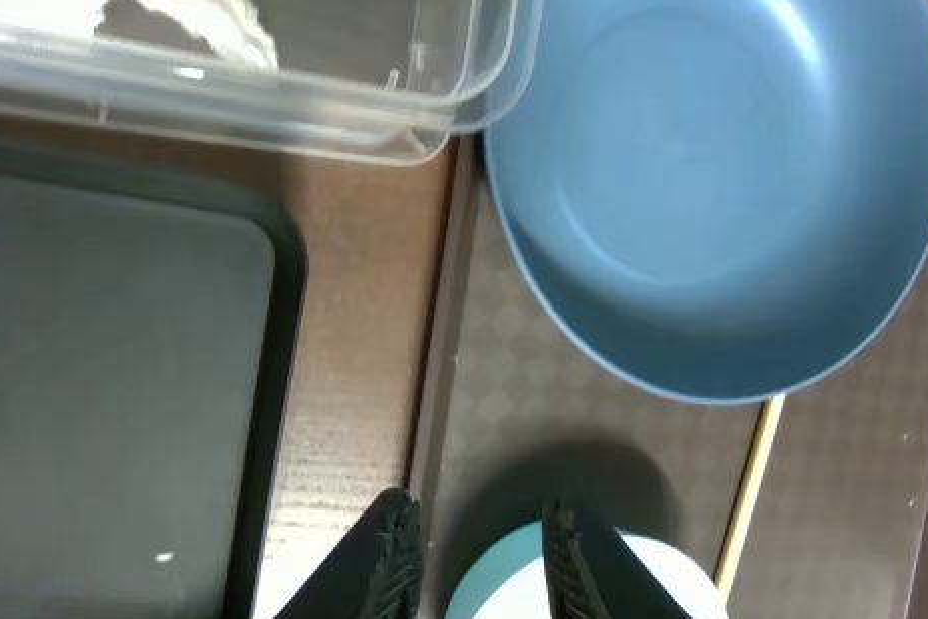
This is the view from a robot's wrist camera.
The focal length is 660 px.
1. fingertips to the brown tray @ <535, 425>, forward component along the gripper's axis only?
6.0 in
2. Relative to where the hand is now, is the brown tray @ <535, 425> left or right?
Right
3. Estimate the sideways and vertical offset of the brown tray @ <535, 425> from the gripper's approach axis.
1.0 in to the right and 3.9 in down
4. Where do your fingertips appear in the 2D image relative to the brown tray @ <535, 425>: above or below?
Below
